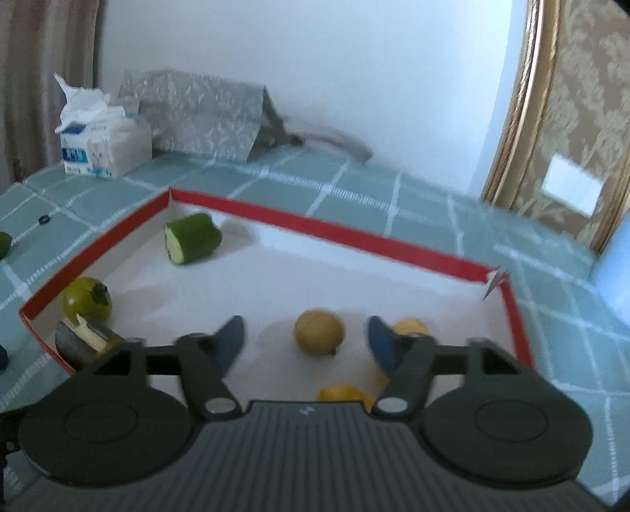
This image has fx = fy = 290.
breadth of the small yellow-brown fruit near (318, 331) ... 3 centimetres
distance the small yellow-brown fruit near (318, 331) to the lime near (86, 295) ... 14 centimetres
